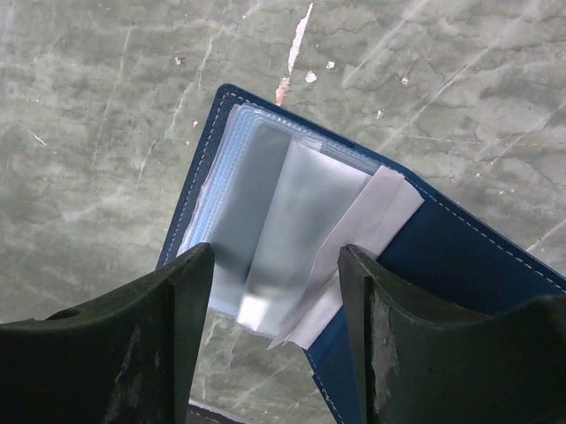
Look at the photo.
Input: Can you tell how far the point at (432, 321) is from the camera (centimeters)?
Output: It's 6.3 cm away.
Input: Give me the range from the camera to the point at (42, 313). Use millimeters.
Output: Maybe 202 mm.
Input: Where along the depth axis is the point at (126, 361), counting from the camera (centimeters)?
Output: That's 7.0 cm.
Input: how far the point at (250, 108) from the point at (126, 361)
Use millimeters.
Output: ~98 mm
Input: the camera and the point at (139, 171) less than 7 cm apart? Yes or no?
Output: No.
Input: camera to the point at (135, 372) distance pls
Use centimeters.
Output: Close to 7.4 cm.
